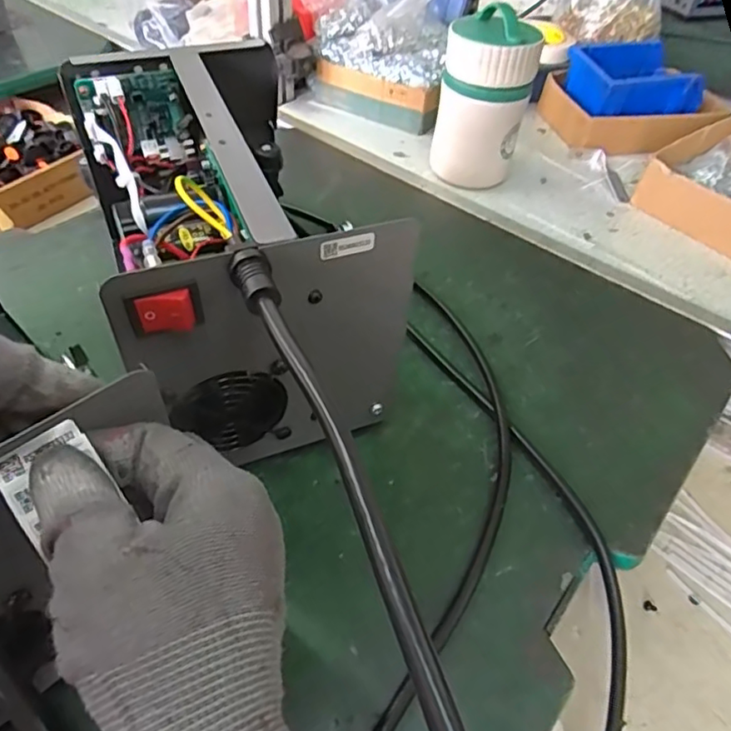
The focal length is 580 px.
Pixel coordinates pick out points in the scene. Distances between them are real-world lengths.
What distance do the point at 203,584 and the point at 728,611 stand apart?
0.434 metres

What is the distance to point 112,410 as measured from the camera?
20.6 centimetres

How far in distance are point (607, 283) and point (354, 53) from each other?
0.448 metres

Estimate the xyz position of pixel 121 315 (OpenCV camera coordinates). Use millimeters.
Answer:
(-108, -22, 256)

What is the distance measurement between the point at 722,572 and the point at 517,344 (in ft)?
0.775

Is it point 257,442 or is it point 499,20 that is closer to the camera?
point 257,442

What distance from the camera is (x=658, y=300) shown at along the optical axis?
1.786 feet

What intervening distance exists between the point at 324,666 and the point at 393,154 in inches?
23.02

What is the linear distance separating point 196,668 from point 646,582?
0.398m

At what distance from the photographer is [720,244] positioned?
2.026 ft

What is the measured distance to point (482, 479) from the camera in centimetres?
39.4

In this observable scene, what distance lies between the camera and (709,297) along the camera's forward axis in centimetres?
56.4

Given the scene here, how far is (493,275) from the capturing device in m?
0.550

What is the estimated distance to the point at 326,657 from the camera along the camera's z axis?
1.035 ft

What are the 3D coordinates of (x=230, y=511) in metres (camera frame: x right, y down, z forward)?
(-0.041, 0.045, 0.177)

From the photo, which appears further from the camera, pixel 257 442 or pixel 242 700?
pixel 257 442

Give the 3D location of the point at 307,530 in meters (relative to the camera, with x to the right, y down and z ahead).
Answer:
(-0.036, 0.103, 0.360)

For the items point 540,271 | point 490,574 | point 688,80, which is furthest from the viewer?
point 688,80

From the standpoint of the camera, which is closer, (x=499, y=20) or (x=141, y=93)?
(x=141, y=93)

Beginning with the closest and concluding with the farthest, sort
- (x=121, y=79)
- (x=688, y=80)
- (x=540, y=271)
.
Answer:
(x=121, y=79) < (x=540, y=271) < (x=688, y=80)

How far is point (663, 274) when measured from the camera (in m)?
0.578

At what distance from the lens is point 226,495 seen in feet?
0.588
